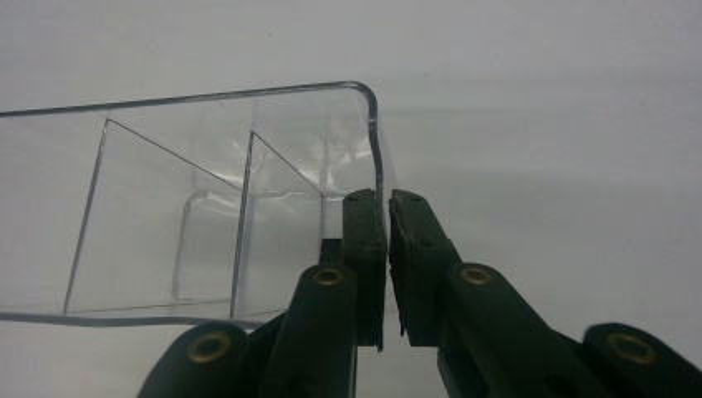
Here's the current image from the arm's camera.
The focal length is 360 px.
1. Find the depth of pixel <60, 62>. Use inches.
about 10in
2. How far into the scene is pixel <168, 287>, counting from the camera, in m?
about 0.20m
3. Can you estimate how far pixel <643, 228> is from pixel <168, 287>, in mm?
about 234mm
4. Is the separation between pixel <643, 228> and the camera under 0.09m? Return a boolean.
false
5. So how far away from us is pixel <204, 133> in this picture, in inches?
about 9in
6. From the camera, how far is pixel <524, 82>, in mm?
about 179mm
